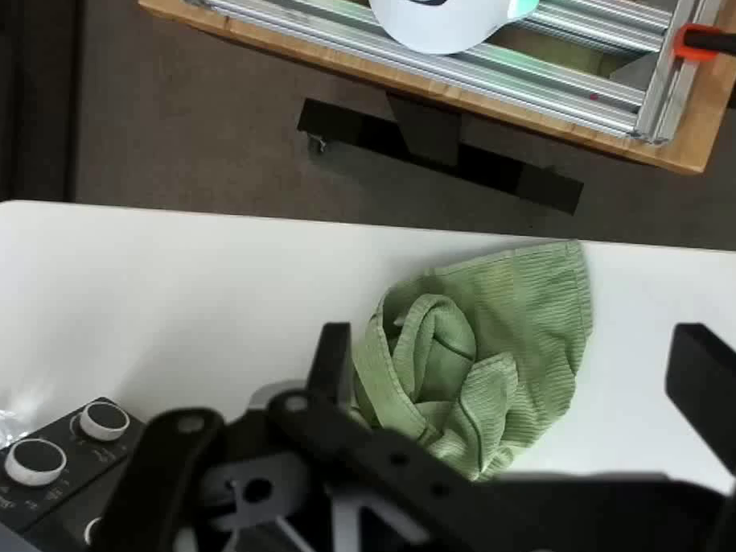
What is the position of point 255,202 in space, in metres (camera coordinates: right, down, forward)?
(-0.268, -0.176, 1.430)

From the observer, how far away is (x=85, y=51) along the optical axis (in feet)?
4.893

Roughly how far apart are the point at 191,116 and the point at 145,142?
0.437ft

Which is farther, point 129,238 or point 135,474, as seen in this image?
point 129,238

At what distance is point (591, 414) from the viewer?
582 mm

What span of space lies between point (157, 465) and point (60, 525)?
46.7cm

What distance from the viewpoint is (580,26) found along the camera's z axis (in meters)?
0.578

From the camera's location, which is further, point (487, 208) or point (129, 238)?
point (487, 208)

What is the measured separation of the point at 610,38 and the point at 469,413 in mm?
394

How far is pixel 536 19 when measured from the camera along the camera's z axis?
1.946 feet

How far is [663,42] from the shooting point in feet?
1.855

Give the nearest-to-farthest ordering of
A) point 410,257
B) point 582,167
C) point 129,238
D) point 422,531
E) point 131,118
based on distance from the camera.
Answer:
1. point 422,531
2. point 410,257
3. point 129,238
4. point 582,167
5. point 131,118

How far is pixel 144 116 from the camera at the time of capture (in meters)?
1.474

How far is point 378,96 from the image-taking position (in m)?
1.378

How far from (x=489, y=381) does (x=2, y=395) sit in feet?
1.750

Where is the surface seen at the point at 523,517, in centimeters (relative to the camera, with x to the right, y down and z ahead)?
(2.0, 3.2, 7.7)

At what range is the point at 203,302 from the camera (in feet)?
2.094

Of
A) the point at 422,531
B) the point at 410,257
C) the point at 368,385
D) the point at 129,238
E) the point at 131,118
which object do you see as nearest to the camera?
the point at 422,531

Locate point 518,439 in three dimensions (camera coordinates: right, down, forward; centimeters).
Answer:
(14.6, 15.9, 56.6)

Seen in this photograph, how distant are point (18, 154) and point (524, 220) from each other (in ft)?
3.716

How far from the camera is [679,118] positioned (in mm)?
576

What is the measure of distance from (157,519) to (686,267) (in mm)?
591

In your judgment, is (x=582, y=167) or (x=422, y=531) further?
(x=582, y=167)
